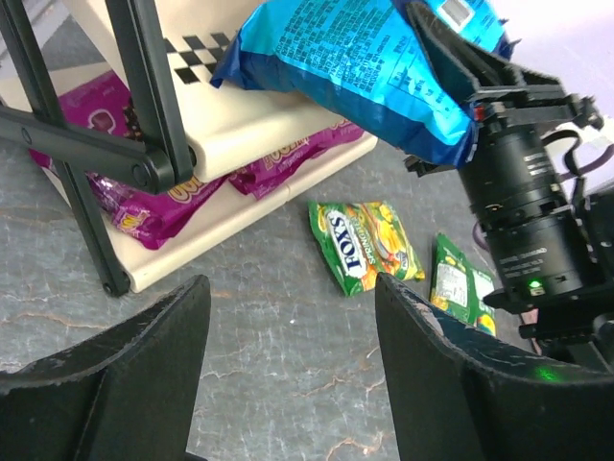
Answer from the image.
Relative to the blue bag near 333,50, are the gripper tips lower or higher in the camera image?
Lower.
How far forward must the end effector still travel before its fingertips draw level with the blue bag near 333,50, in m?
Approx. 0.144 metres.
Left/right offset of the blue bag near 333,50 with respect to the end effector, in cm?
Right: 2.4 centimetres.
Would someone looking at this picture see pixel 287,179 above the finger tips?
Yes.
